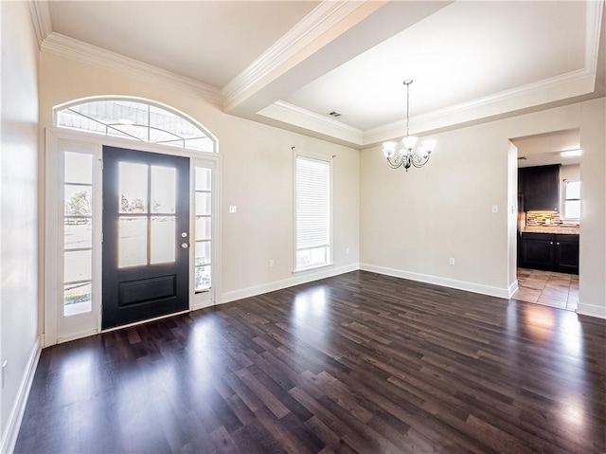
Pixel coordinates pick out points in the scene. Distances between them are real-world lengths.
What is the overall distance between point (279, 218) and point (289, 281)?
3.92 feet

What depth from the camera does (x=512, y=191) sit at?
182 inches

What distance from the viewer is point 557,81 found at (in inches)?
139

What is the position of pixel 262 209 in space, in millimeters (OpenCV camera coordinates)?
(-690, -292, 4602)

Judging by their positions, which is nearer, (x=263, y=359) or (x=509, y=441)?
(x=509, y=441)

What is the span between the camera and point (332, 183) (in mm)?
5754

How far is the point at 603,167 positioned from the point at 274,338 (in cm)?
470

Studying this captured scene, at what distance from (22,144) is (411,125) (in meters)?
5.29

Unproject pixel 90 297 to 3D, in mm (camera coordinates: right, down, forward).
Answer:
(-2410, 794, 3041)

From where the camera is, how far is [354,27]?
2221mm

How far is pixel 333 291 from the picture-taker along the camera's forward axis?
4.68 meters

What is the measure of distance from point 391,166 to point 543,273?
13.8ft

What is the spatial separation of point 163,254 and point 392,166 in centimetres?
462

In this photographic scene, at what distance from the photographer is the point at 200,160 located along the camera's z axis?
384 cm

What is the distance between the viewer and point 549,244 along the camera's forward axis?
246 inches

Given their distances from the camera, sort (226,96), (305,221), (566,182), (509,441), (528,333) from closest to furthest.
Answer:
(509,441) < (528,333) < (226,96) < (305,221) < (566,182)

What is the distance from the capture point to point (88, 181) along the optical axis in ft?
9.85

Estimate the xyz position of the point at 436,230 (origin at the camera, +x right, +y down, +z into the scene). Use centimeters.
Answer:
(256, 7, 512)

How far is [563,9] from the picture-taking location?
234cm

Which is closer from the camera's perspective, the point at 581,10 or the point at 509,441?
the point at 509,441

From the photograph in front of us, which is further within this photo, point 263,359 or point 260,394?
point 263,359

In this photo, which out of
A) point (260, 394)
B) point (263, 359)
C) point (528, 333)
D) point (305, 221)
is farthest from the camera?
point (305, 221)

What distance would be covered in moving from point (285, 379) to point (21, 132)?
9.01 ft
